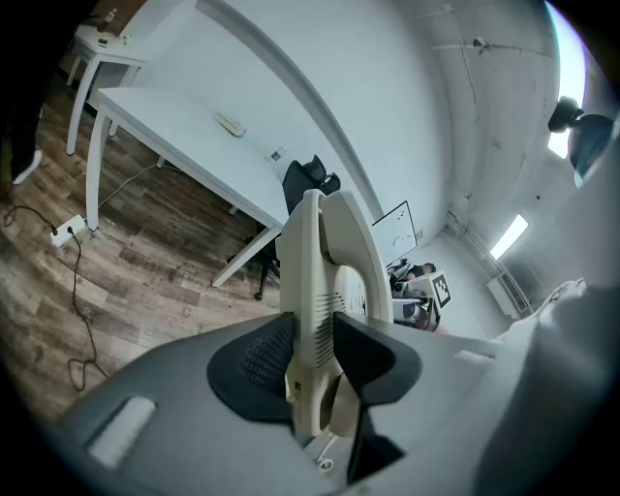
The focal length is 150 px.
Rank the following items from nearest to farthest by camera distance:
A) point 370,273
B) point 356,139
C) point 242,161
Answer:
1. point 370,273
2. point 242,161
3. point 356,139

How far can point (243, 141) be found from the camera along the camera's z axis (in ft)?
3.08

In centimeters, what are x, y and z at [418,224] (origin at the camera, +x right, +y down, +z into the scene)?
(224.8, -44.7, 269.7)

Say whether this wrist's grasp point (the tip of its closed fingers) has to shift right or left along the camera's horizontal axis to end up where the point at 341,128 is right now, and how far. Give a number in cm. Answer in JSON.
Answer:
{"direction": "right", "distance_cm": 28.6}

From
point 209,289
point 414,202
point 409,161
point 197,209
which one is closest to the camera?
point 209,289

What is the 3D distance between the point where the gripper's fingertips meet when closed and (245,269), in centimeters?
129.2

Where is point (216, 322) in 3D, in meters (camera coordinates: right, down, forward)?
(-0.608, 0.491, 0.774)

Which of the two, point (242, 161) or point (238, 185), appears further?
point (242, 161)

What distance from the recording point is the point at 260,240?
2.359ft

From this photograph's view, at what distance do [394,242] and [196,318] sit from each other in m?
2.53

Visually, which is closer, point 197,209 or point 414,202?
point 197,209

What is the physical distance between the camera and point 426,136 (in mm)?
1467

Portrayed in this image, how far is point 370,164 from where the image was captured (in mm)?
1557

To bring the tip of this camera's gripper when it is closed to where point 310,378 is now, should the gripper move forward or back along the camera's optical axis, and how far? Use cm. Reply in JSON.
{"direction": "back", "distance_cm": 2.1}

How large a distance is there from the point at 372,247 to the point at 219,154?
0.73 meters

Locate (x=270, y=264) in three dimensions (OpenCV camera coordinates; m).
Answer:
(-0.380, 0.182, 1.315)

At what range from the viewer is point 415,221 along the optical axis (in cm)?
258.7

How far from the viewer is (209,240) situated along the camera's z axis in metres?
1.08

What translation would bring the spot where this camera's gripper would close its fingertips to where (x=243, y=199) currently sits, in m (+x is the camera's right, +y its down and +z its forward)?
(-0.267, -0.229, 0.403)

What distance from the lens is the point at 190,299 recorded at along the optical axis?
2.341ft

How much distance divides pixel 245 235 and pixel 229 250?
327 mm

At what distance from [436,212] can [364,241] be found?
3.84 metres

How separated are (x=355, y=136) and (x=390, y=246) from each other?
5.573 ft

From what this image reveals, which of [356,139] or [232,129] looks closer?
[232,129]

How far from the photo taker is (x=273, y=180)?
37.50 inches

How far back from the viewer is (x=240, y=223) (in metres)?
1.52

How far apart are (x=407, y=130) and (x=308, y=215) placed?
2.26 m
